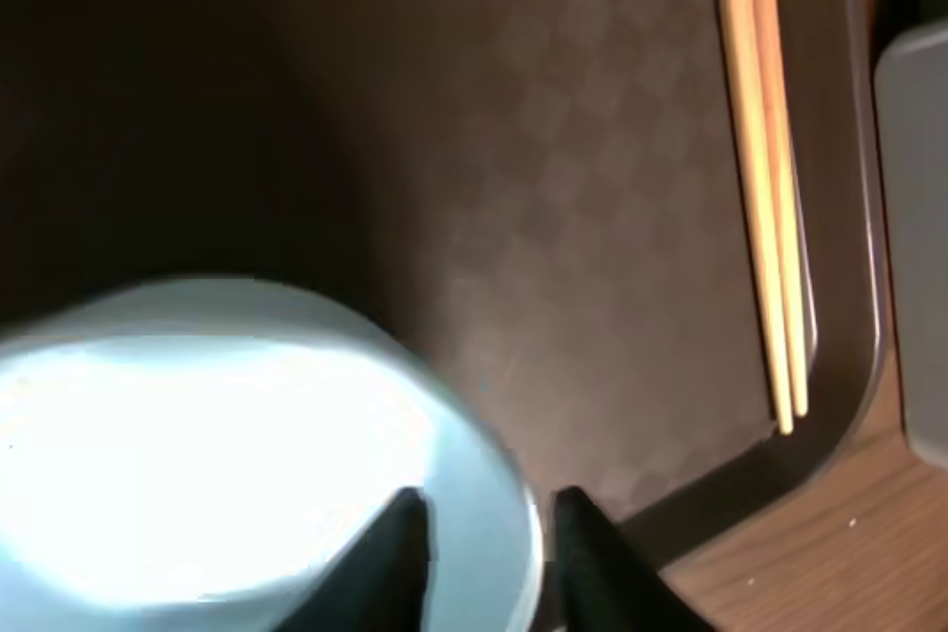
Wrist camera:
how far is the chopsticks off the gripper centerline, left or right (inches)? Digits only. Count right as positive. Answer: +3.3
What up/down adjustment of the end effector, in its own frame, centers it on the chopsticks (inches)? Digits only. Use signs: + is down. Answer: -1.2
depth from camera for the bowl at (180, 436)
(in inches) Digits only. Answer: 4.9
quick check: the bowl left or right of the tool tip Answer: left
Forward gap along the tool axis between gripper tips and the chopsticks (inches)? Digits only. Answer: 3.9
